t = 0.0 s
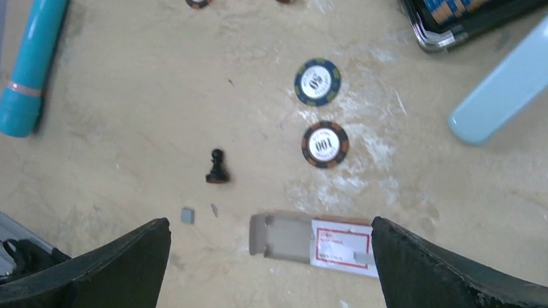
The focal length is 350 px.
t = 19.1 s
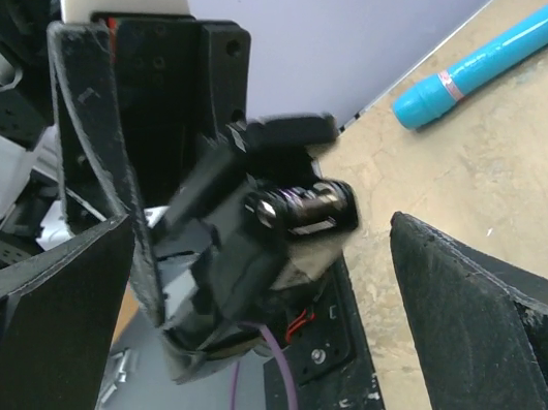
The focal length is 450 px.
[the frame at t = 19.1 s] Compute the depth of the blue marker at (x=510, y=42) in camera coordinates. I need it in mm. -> 438 mm
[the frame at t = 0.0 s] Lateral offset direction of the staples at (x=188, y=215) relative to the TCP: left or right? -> Left
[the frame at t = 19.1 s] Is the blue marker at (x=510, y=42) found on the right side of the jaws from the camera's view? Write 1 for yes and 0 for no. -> 1
